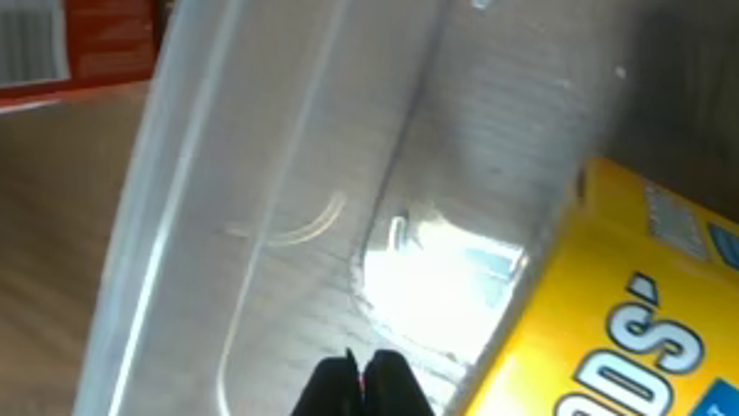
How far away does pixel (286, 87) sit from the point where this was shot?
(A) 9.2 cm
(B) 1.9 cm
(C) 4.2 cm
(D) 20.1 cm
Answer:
(D) 20.1 cm
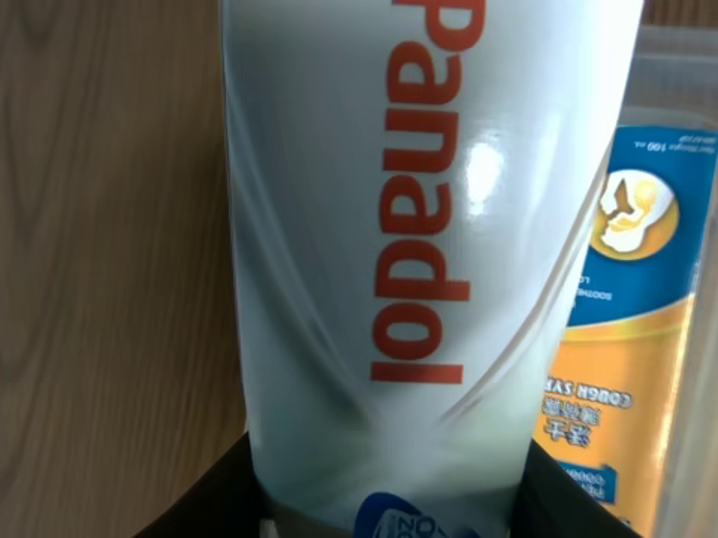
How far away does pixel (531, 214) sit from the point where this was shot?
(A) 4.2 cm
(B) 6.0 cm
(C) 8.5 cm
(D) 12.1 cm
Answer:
(B) 6.0 cm
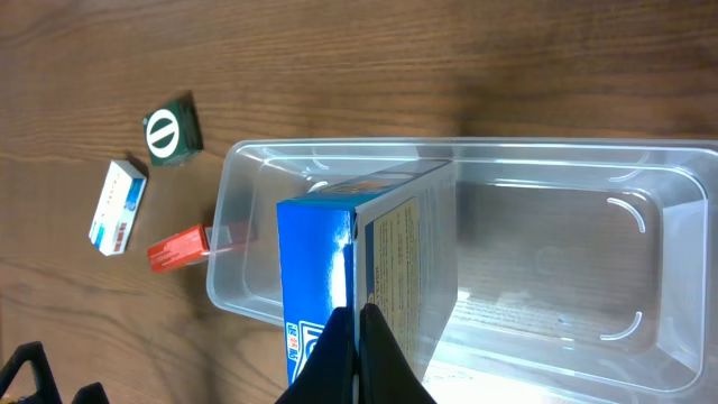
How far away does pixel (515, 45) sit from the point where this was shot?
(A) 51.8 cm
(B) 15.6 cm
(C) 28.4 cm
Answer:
(C) 28.4 cm
